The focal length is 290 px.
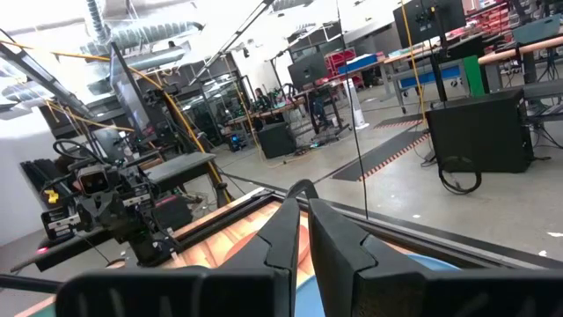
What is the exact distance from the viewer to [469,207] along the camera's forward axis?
1.80m

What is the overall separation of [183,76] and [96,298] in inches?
225.07

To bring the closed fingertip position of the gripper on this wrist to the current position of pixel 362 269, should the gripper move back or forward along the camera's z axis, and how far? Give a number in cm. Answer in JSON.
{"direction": "back", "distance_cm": 4.7}

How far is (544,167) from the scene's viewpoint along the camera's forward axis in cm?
192.9

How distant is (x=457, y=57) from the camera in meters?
2.68

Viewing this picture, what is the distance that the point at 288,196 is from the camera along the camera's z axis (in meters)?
0.77

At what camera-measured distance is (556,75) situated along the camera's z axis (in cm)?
221.1

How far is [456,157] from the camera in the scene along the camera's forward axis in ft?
7.05

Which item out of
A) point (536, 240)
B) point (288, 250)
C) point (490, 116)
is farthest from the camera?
point (490, 116)

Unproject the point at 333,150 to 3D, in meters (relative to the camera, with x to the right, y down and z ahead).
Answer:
(0.741, -0.135, 3.948)

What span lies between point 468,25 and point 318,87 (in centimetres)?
185.5

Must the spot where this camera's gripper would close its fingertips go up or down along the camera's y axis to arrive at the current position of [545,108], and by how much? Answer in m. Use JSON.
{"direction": "up", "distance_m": 0.404}

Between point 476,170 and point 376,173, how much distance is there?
91.3 centimetres

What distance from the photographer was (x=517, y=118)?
1.84m

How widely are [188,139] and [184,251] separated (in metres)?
0.84

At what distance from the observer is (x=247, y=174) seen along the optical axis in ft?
13.91

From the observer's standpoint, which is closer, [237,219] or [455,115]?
[237,219]

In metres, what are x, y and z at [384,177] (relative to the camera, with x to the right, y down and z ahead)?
(0.969, 0.162, 2.635)

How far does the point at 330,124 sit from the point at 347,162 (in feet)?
4.43

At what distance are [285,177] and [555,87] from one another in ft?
8.27

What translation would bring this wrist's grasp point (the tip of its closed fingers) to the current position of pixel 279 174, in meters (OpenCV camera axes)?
(-0.023, 0.175, 3.606)

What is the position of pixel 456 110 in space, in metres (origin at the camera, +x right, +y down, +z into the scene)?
(1.270, -0.356, 2.041)

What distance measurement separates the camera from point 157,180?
45.71 inches

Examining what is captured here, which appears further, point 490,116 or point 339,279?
point 490,116

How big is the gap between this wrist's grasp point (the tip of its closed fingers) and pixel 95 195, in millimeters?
596

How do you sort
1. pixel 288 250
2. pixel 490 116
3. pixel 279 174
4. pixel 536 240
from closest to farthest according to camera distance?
pixel 288 250
pixel 536 240
pixel 490 116
pixel 279 174
